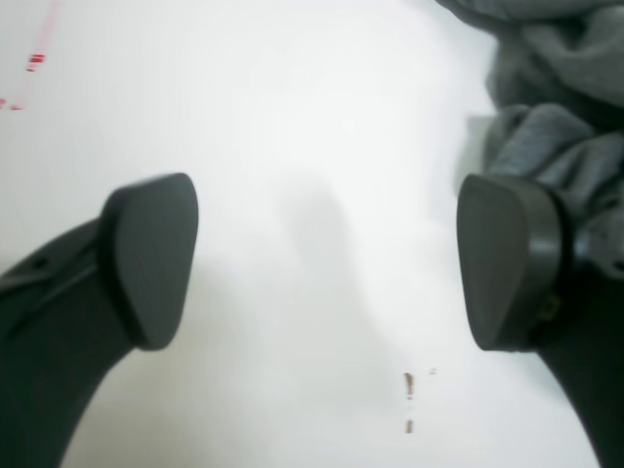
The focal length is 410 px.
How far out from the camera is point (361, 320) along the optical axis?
0.184 meters

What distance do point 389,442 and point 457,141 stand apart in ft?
0.481

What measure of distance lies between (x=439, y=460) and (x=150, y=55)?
27.6 cm

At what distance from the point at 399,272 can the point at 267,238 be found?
66 mm

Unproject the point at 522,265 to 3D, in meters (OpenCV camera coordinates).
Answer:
(0.037, 0.006, 0.071)

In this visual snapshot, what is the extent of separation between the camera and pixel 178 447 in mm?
176

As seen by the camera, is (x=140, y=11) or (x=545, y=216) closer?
(x=545, y=216)

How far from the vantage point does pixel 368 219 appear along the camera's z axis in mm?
202

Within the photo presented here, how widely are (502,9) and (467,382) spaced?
198mm

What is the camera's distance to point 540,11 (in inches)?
8.01

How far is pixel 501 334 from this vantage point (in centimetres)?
7.9

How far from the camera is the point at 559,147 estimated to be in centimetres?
18.3

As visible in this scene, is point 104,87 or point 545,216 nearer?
point 545,216

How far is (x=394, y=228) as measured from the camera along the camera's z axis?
198 millimetres

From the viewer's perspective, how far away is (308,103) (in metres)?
0.235

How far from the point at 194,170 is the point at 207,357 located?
10.0 centimetres

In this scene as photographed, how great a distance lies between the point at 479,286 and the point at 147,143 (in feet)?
0.689

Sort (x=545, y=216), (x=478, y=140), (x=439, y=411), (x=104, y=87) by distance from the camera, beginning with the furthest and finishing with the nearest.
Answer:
1. (x=104, y=87)
2. (x=478, y=140)
3. (x=439, y=411)
4. (x=545, y=216)

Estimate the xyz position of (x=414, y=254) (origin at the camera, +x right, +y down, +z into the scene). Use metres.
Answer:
(0.048, 0.009, 0.191)

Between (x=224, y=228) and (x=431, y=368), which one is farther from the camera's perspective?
(x=224, y=228)

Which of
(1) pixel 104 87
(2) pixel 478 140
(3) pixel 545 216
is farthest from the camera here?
(1) pixel 104 87

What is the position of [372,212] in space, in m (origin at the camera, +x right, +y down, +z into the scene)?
(0.030, -0.011, 0.203)

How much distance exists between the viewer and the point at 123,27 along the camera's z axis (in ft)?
0.925
